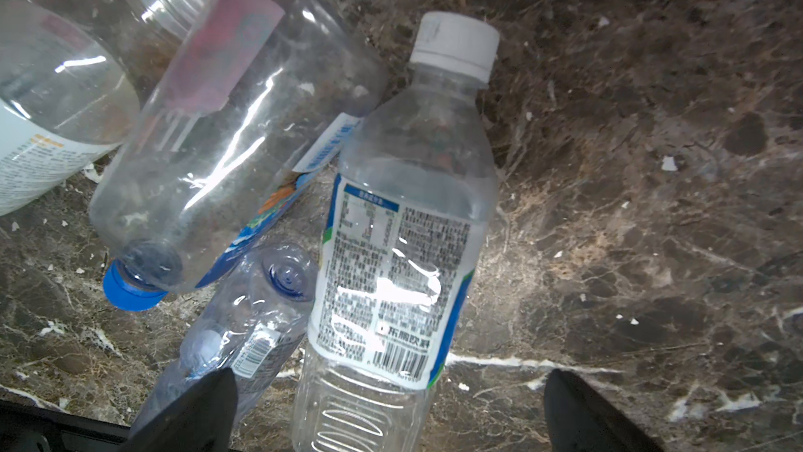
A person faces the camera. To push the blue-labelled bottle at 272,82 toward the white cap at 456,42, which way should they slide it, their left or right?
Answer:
Left
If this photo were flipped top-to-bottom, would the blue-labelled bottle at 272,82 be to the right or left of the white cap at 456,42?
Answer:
Left
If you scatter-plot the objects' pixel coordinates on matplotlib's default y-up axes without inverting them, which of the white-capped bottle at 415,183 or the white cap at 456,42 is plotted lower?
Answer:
The white cap
